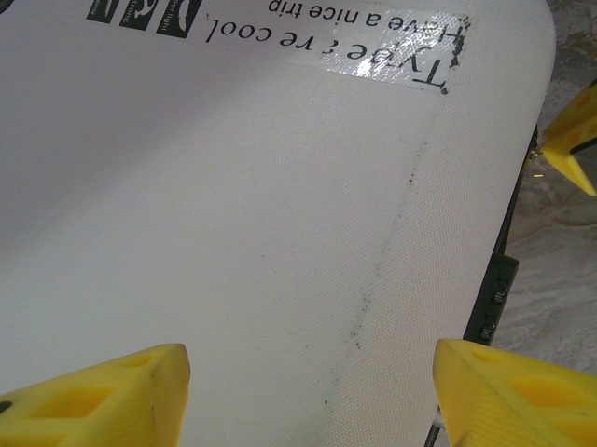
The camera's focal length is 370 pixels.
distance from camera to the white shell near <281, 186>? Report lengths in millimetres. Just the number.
151

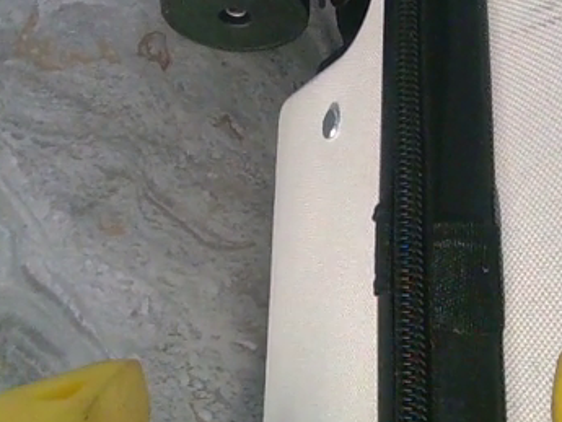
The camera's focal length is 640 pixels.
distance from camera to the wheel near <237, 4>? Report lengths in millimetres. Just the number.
229

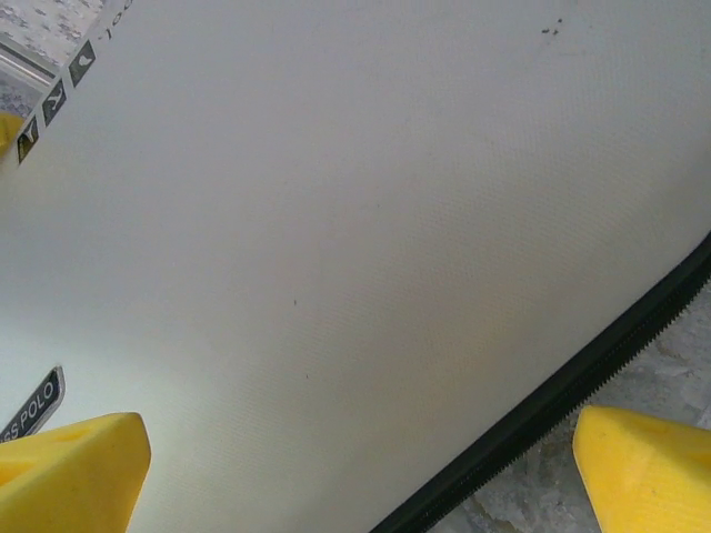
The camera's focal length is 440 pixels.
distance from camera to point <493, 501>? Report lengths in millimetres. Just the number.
258

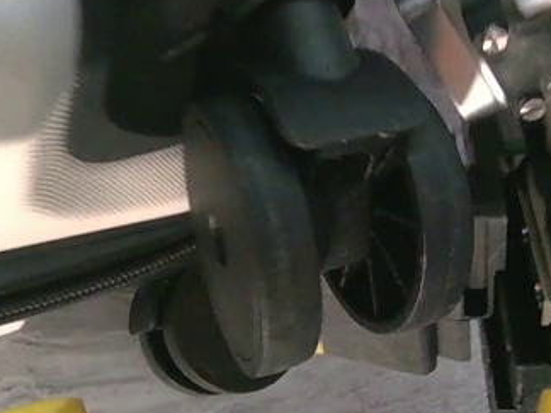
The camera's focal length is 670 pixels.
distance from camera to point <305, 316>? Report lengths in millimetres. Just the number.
119

